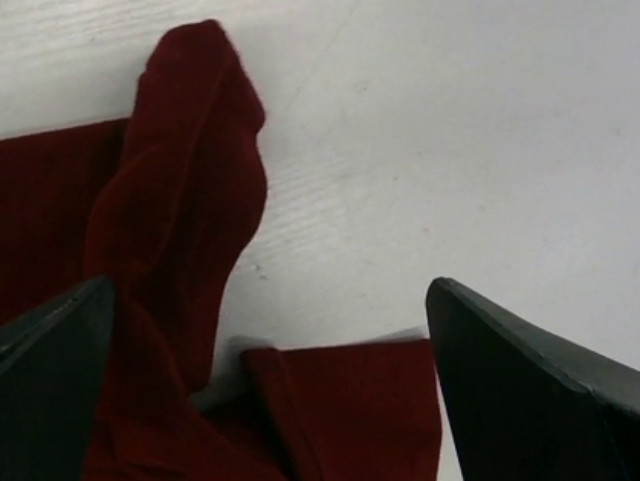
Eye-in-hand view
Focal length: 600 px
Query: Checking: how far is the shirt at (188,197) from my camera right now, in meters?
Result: Approximately 0.181 m.
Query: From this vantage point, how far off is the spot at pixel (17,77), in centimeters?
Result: 18.9 cm from the camera.
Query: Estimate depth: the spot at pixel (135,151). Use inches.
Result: 6.4 in.
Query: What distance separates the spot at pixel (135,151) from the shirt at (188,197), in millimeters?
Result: Straight line: 24 mm.
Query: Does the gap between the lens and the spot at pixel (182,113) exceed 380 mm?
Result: no
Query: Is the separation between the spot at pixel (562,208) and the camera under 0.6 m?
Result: yes
